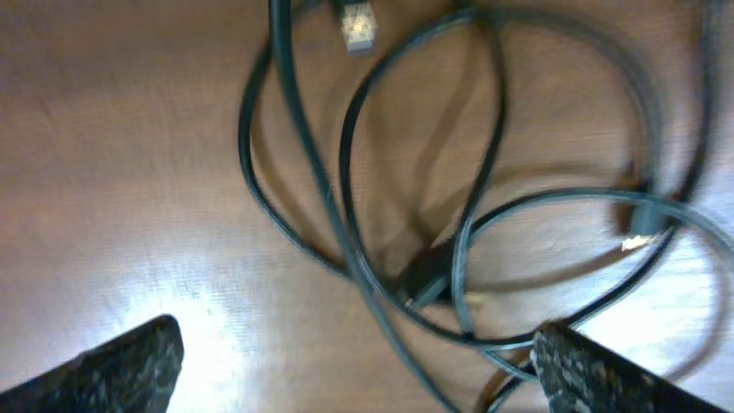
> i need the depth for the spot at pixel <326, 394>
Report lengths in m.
It's 0.23 m away.
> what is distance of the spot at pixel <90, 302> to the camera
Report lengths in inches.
I'd estimate 9 in.
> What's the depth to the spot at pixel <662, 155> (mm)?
Its depth is about 174 mm.
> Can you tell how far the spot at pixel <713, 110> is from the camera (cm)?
About 17 cm.
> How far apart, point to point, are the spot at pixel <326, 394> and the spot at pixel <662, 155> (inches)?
Looks like 9 in.
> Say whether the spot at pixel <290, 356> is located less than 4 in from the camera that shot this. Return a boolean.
False
